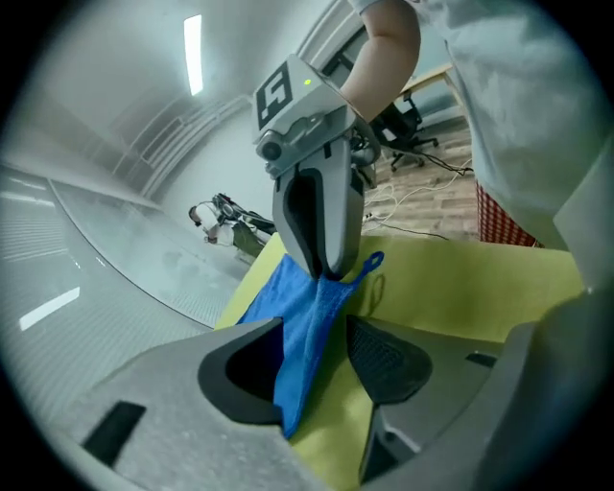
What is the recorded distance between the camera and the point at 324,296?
10.1 centimetres

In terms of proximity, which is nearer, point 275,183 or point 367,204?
point 275,183

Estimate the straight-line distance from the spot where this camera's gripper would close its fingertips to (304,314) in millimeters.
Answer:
77

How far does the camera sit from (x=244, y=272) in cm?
216.6

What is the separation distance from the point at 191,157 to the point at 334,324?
359.8 cm

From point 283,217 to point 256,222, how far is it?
7.384 ft

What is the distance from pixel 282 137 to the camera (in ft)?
0.362

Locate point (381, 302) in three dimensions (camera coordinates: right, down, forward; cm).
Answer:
(6.0, 5.0, 11.5)

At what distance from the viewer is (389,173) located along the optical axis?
5.332 ft

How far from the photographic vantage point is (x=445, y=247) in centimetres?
9.5

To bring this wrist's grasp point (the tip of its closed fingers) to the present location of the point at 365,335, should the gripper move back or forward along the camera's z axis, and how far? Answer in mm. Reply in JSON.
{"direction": "back", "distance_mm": 38}

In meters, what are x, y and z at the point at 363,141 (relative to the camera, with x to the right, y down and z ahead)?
(0.045, -0.094, 0.110)

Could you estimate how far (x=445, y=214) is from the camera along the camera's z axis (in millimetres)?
812

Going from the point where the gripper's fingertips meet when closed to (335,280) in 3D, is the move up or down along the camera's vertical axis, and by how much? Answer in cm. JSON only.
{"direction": "up", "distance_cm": 2.8}

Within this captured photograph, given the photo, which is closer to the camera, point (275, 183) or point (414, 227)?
point (275, 183)

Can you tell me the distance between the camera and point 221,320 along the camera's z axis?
19.53 inches

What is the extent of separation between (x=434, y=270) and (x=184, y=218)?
3256 mm

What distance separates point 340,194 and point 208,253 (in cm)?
233.1

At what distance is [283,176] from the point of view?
0.138m

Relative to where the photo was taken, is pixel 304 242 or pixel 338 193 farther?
pixel 304 242

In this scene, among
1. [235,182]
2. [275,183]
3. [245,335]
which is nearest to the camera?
[245,335]

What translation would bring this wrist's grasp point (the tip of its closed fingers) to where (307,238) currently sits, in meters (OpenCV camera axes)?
(-0.012, -0.060, 0.010)

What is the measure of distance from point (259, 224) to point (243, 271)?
31.53 inches

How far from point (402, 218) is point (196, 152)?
3621 millimetres

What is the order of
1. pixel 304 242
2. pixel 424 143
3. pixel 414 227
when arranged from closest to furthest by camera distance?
1. pixel 304 242
2. pixel 414 227
3. pixel 424 143

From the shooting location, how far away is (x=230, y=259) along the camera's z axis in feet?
7.931

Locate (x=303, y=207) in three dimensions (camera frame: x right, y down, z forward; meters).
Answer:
(-0.009, -0.038, 0.141)
